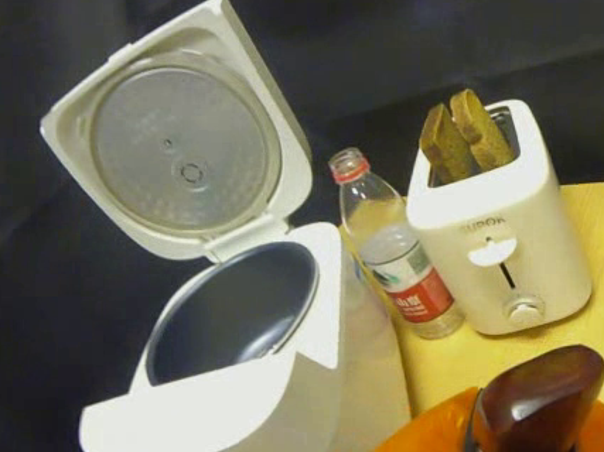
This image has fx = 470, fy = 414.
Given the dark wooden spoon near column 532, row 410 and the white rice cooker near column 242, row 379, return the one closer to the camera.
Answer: the dark wooden spoon
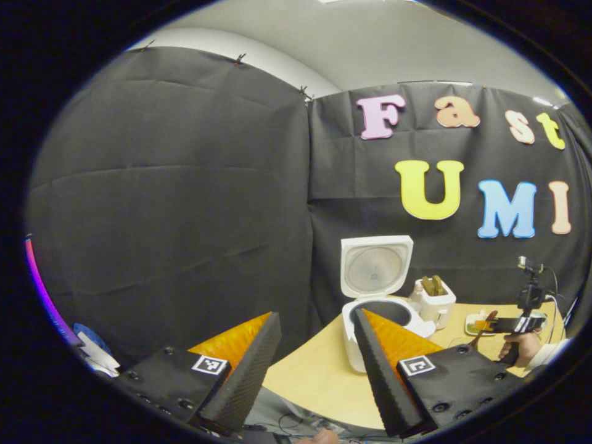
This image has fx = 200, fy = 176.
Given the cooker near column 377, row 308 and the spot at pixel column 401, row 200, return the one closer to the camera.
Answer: the cooker near column 377, row 308
